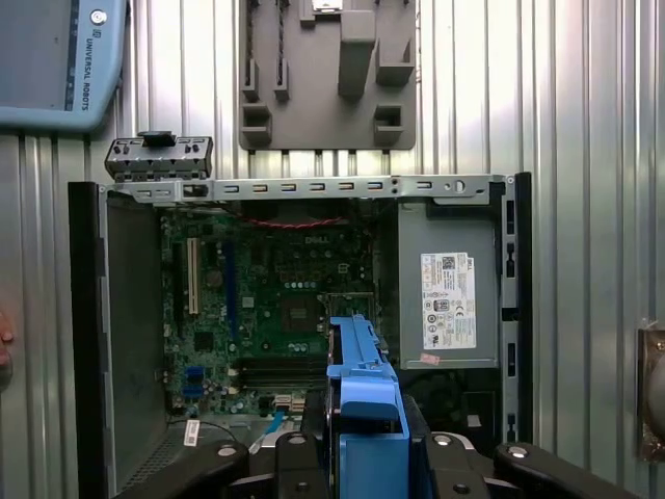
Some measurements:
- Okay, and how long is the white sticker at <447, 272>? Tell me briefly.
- Probably 3.0 inches.
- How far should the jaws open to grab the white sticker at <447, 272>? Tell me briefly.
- 1.6 inches, roughly.
